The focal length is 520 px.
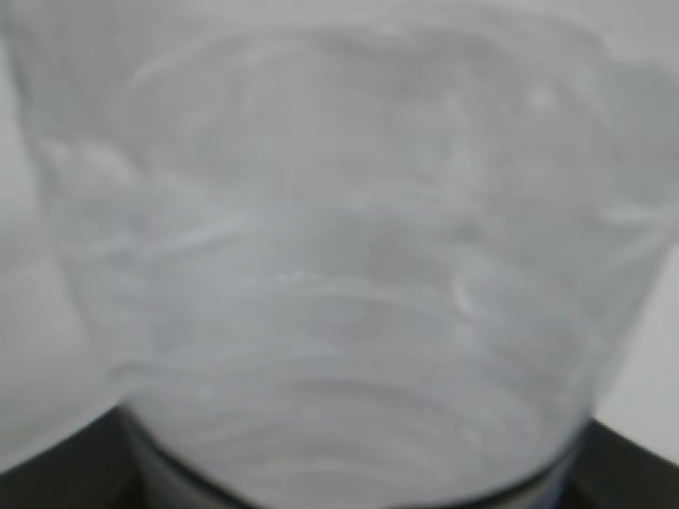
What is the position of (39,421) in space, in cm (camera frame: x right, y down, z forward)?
(-12.8, 7.9, 22.3)

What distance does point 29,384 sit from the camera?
0.237 meters

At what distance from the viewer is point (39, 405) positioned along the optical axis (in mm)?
229

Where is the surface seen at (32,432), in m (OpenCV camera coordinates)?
(-0.129, 0.082, 0.219)

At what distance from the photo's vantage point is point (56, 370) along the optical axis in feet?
0.801

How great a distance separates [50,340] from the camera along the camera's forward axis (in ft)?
0.843

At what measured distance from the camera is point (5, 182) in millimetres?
308

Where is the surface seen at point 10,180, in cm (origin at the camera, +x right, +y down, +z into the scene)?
(-19.4, -3.2, 30.7)

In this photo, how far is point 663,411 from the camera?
0.870 feet

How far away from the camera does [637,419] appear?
0.260 metres

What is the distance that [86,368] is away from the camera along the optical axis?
0.246 m

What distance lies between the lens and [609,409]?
26.3 cm
